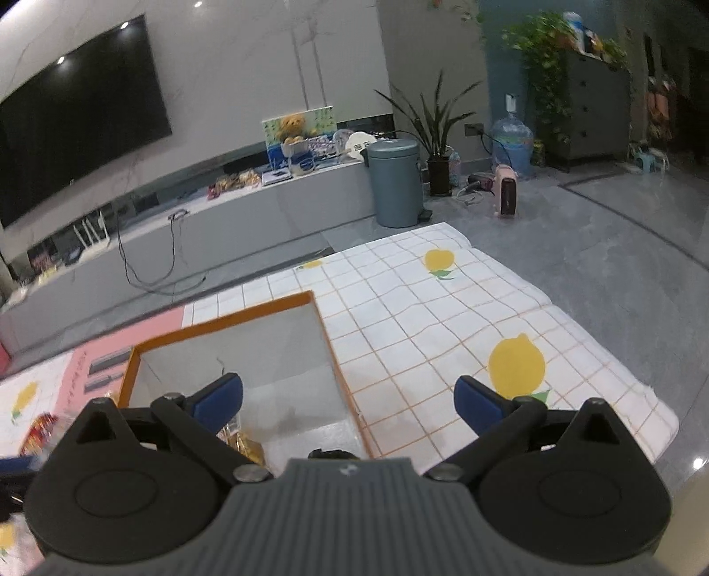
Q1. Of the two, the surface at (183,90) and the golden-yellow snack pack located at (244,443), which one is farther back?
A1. the surface at (183,90)

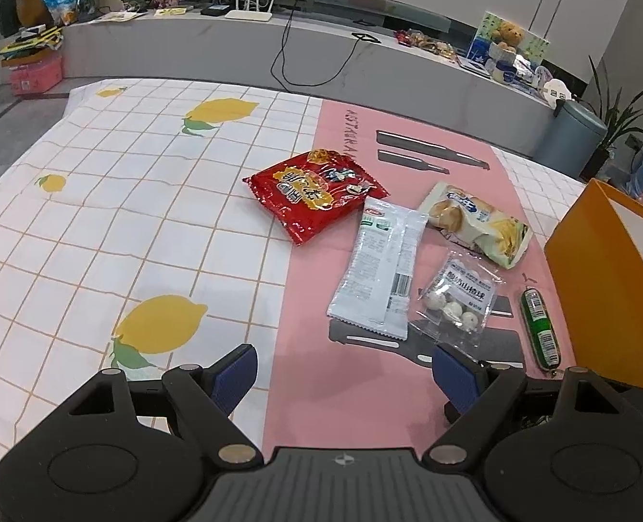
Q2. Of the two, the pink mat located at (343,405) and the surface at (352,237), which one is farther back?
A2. the surface at (352,237)

